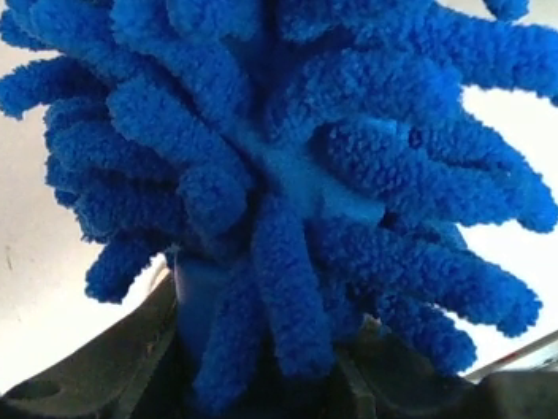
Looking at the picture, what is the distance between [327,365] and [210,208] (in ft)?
0.093

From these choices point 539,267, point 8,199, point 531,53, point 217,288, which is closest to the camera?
point 531,53

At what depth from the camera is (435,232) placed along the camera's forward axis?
95 millimetres

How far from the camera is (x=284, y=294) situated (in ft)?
0.293

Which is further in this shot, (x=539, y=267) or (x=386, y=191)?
(x=539, y=267)

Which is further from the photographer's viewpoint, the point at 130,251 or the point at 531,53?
the point at 130,251

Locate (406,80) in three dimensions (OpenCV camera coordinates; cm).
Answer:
(1.6, -1.6, 7.8)

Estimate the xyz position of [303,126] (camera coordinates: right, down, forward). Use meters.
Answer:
(0.003, -0.011, 0.086)

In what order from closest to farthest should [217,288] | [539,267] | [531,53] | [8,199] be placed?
1. [531,53]
2. [217,288]
3. [8,199]
4. [539,267]

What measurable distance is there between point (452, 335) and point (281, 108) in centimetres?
4.3

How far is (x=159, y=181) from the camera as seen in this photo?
0.325 ft

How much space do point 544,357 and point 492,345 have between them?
0.042 meters

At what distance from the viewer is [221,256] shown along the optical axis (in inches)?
3.79

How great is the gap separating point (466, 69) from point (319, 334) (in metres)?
0.042

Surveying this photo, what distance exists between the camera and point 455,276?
85mm

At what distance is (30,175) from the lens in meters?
0.471

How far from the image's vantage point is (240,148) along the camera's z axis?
0.091 m

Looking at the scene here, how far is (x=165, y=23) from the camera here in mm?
81

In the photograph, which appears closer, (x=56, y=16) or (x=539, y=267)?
(x=56, y=16)

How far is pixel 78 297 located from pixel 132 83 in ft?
1.321

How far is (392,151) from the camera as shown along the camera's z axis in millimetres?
87

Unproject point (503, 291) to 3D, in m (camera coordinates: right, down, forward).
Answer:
(0.029, 0.011, 0.082)

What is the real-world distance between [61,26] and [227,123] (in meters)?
0.028
